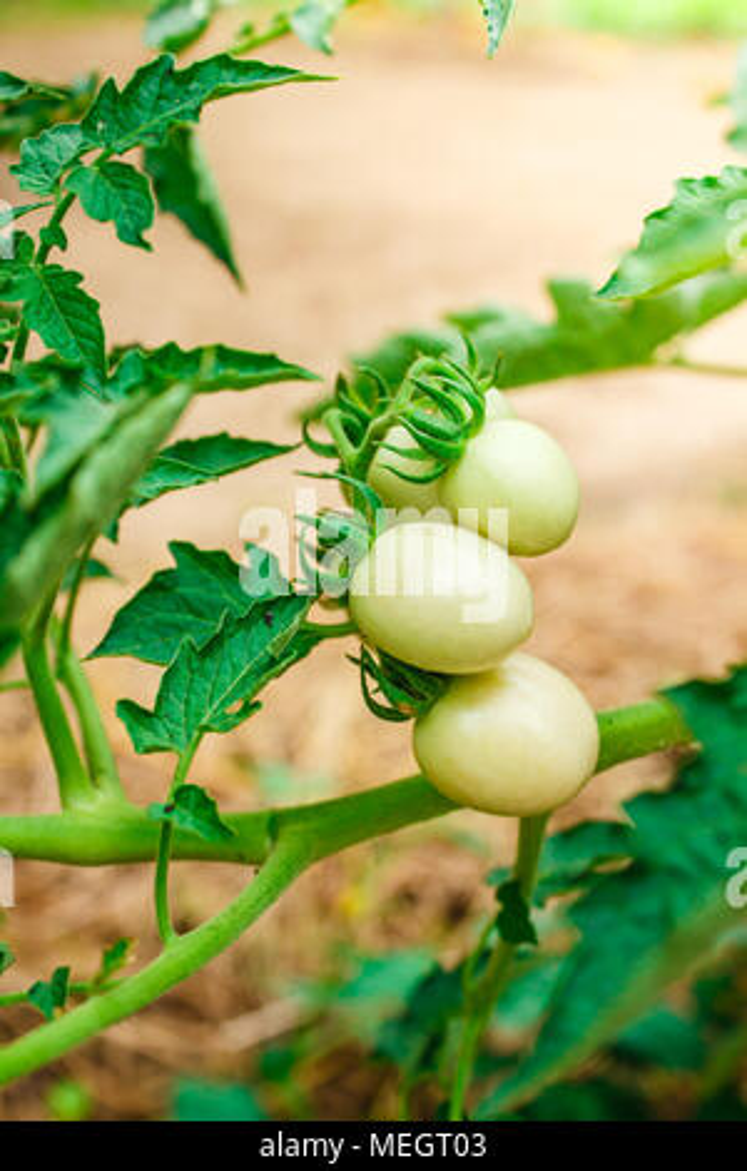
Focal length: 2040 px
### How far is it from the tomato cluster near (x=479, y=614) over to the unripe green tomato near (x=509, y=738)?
~34 mm

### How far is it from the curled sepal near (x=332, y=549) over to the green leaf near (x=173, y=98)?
~117 mm

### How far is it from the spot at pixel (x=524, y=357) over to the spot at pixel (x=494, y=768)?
~197 mm

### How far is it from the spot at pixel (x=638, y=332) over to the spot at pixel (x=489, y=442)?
~180 mm

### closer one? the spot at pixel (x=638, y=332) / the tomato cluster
the tomato cluster

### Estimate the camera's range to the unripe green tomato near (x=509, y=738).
~486 mm

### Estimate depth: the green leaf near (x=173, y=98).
~496 mm

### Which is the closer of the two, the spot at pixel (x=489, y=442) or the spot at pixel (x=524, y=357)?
the spot at pixel (x=489, y=442)

